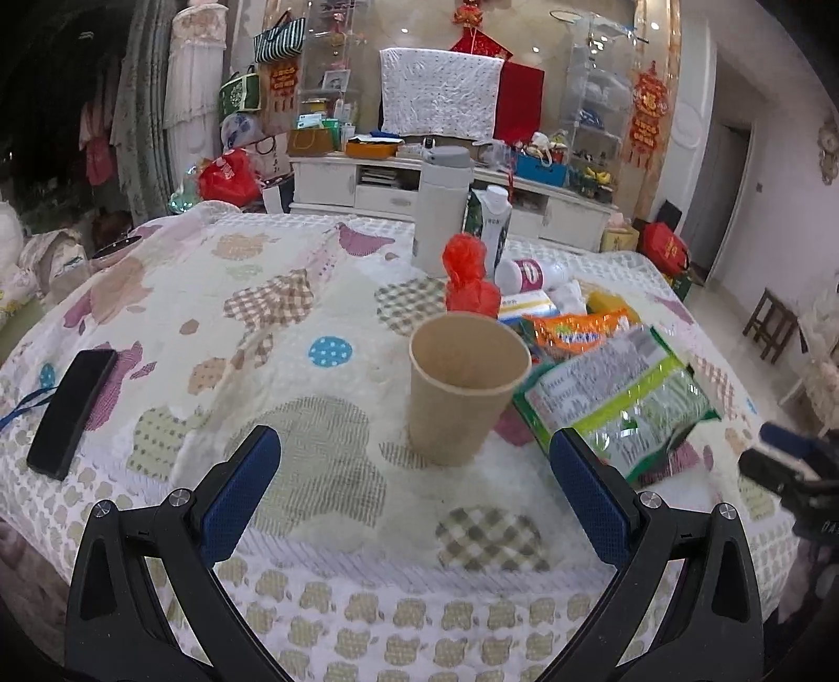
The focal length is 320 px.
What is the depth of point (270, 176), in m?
1.78
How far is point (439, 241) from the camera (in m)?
0.39
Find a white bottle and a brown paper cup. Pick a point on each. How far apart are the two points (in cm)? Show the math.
White bottle: at (519, 275), depth ~ 37.1 cm
Brown paper cup: at (470, 363), depth ~ 21.8 cm
Gap across the image ~ 13.1 cm
Depth gap = 37.1 - 21.8 = 15.3 cm
Total distance = sqrt(gap across the image**2 + depth gap**2) = sqrt(13.1**2 + 15.3**2) = 20.1 cm
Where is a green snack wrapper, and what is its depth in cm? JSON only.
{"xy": [627, 394], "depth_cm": 18.2}
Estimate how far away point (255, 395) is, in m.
0.23
